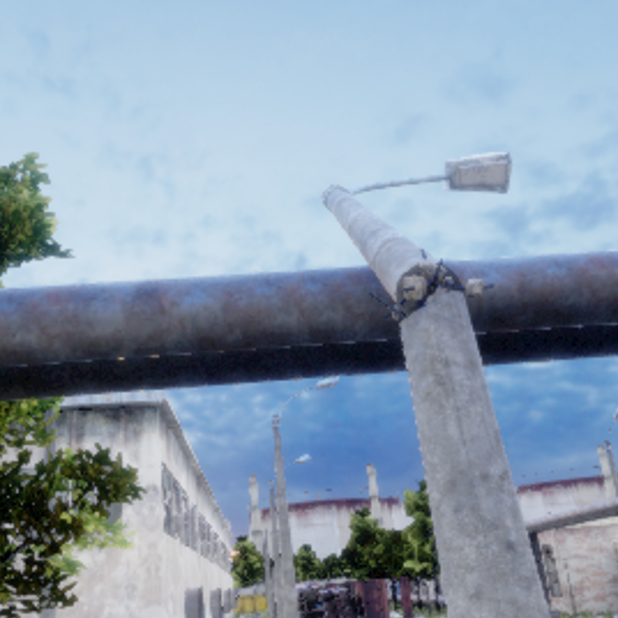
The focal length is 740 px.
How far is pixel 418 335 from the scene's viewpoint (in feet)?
13.2

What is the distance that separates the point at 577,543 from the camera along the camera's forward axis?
145 ft

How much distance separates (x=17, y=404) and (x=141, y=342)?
5.63 metres

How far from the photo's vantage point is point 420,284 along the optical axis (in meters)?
4.00

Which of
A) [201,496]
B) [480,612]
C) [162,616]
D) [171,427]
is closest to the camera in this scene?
[480,612]

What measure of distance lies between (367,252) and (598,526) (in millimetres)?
44957

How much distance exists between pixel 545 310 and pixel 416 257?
1665 millimetres

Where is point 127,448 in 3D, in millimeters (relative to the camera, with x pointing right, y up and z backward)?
(-6613, -5112, -26443)

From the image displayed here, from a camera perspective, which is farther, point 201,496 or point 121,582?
point 201,496

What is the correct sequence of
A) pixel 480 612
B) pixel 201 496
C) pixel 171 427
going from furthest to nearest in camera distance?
1. pixel 201 496
2. pixel 171 427
3. pixel 480 612

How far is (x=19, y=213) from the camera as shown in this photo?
35.8 ft

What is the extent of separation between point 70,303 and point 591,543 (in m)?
45.4

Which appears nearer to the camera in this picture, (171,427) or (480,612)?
(480,612)

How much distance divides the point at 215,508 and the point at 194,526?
19.6 meters

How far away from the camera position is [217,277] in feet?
18.1

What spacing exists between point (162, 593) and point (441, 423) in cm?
2373

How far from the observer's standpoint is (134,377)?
621 cm

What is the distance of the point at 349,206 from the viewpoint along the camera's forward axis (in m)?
6.67

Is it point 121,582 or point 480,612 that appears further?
point 121,582

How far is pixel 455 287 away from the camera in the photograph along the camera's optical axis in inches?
166

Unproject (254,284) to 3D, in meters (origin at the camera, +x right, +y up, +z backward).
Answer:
(-0.41, 0.17, -5.46)

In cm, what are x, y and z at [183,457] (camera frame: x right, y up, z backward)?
(-633, -748, -3638)

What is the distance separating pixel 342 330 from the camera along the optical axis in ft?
18.1
